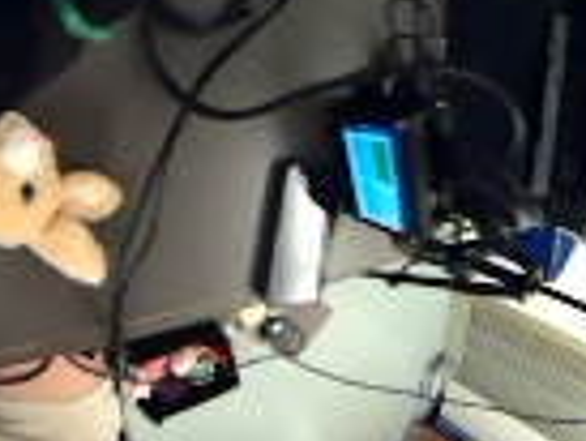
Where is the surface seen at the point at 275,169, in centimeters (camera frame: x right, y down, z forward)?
(-1.7, -5.0, 31.2)

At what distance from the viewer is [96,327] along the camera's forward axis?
247 mm

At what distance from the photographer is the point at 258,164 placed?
30.0 cm

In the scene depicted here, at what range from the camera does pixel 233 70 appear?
0.857ft

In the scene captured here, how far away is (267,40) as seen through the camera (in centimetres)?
27.0

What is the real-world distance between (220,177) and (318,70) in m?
0.146

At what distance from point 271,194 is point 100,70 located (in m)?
0.186

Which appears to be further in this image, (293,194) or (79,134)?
(293,194)

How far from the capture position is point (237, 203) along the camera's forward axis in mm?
298

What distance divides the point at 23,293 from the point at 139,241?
0.345ft

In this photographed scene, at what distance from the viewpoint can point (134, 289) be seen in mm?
261

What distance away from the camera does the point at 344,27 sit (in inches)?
12.10

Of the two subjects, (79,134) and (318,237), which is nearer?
(79,134)

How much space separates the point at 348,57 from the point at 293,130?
105mm

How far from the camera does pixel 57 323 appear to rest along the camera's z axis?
0.226 metres

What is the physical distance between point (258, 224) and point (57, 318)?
201 millimetres

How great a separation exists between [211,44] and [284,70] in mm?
74

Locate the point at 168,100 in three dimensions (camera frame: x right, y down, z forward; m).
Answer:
(-0.098, -0.095, 0.239)

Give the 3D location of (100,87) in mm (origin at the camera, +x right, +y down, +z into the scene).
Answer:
(-142, -97, 207)

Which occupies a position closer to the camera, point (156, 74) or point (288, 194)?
point (156, 74)

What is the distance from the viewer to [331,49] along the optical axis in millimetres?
307
